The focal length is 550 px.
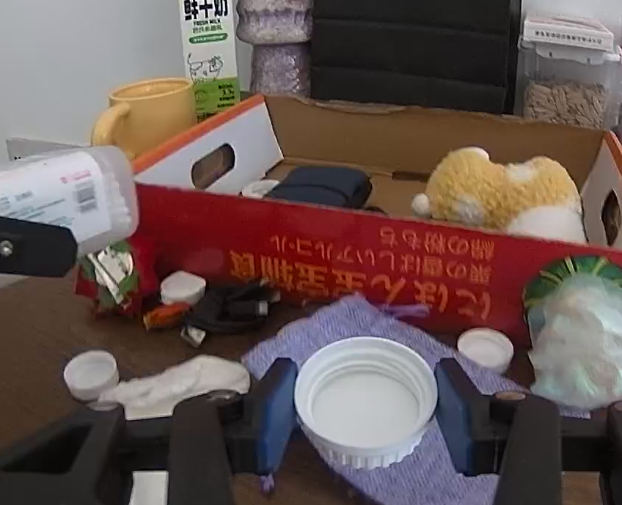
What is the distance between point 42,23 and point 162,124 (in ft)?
2.542

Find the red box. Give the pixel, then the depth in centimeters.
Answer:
(366, 256), 28.9 centimeters

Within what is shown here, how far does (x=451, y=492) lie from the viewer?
0.201 m

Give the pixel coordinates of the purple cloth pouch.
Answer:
(439, 491)

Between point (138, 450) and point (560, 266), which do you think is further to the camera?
point (560, 266)

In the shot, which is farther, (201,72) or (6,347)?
(201,72)

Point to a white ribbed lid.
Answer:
(366, 392)

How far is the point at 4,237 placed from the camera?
13.3 centimetres

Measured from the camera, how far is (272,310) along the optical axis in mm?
322

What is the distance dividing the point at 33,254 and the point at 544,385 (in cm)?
21.2

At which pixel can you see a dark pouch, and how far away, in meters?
[322, 183], 0.401 meters

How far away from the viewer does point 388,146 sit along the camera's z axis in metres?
0.491

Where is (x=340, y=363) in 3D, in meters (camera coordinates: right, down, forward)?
(0.007, 0.028, 0.136)

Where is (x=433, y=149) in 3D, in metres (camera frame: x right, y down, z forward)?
(0.109, -0.092, 0.476)

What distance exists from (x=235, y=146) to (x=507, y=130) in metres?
0.236

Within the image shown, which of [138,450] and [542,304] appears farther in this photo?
[542,304]

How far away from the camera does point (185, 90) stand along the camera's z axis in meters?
0.542

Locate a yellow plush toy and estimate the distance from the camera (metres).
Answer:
[502,190], 0.323 metres

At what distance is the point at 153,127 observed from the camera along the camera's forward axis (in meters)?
0.535

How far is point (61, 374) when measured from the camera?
27.9cm

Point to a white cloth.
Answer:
[179, 385]

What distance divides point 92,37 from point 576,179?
954 millimetres

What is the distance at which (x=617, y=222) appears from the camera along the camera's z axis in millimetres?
318
